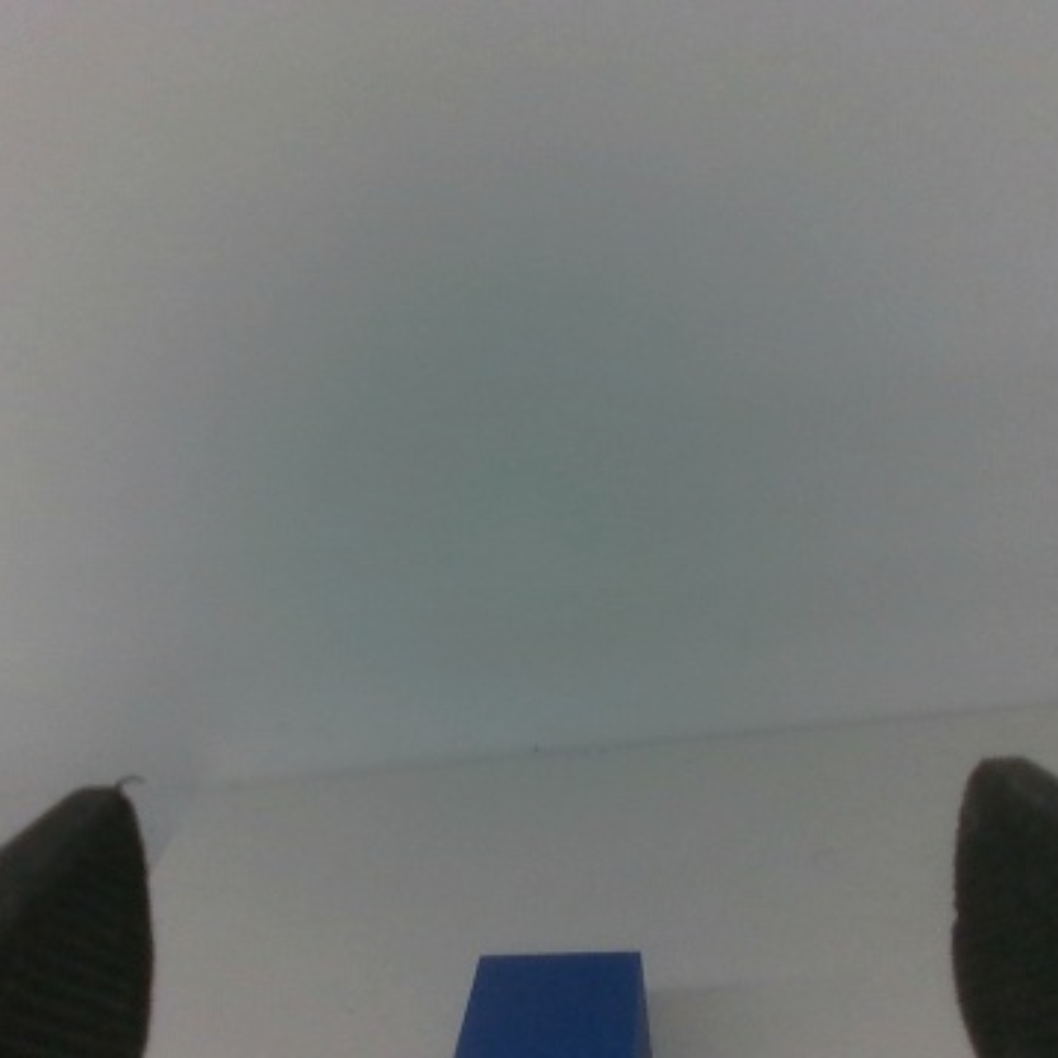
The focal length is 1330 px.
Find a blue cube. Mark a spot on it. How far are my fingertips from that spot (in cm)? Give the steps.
Where the fingertips would meet: at (551, 876), depth ≈ 11.9 cm
Blue cube: at (556, 1009), depth ≈ 38.2 cm
Ahead = object depth - fingertip depth = 38.2 - 11.9 = 26.3 cm
Right of the fingertips ≈ 1.0 cm
Down from the fingertips ≈ 10.6 cm
Distance = √(ahead² + right² + down²) = √(26.3² + 1.0² + 10.6²) = 28.4 cm
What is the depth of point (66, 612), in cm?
64.4
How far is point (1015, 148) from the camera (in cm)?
56.5
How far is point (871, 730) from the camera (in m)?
0.640
